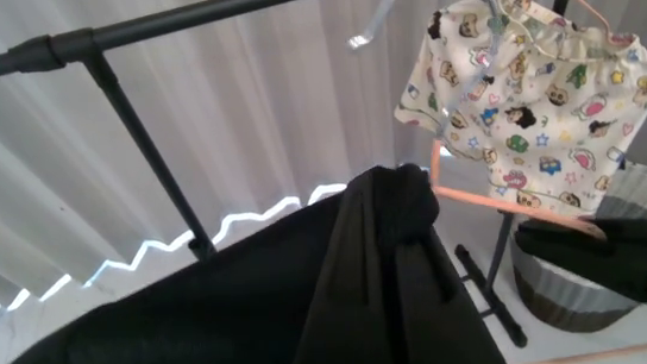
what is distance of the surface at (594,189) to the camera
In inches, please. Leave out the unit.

29.7

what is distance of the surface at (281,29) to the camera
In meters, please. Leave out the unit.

1.218

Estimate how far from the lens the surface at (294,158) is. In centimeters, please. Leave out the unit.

160.5

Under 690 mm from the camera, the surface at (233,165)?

no

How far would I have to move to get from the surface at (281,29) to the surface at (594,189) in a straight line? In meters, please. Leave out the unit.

0.956

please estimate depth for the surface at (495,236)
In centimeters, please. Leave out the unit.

146.3

